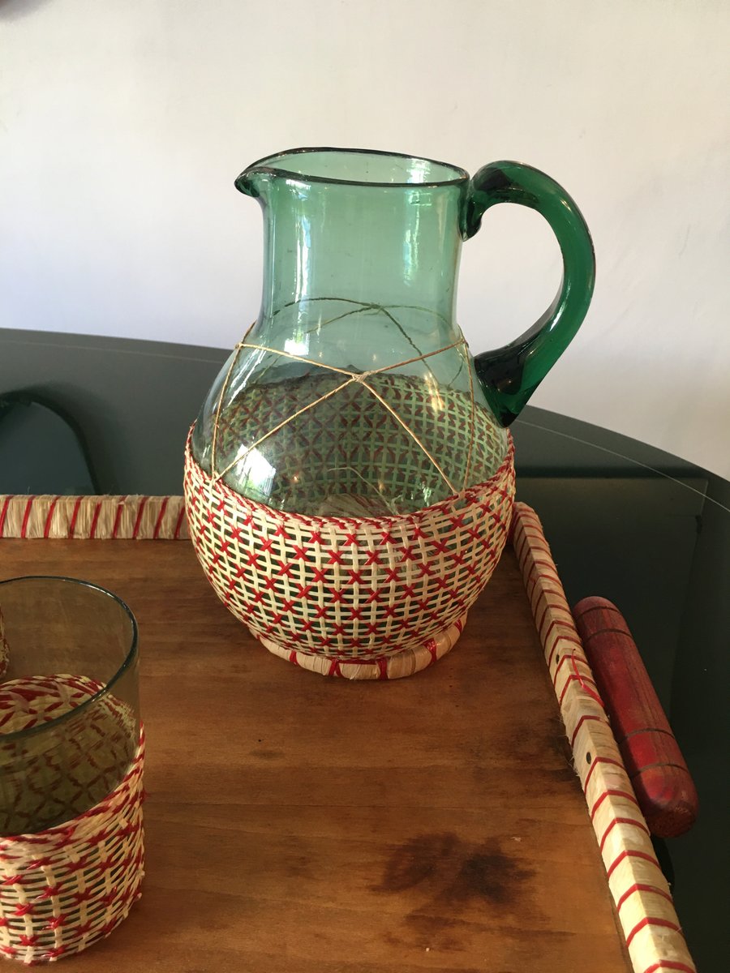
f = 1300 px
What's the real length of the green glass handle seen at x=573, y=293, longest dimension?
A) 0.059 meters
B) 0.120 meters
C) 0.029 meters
B)

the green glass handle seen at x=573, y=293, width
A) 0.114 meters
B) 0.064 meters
B)

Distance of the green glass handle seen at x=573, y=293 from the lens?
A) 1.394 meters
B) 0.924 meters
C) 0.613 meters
C)

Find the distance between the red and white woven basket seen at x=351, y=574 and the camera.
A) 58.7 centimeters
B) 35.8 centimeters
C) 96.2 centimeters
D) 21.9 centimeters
A)

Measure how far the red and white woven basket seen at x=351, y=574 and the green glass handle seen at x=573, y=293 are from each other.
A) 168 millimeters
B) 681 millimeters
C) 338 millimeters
A)

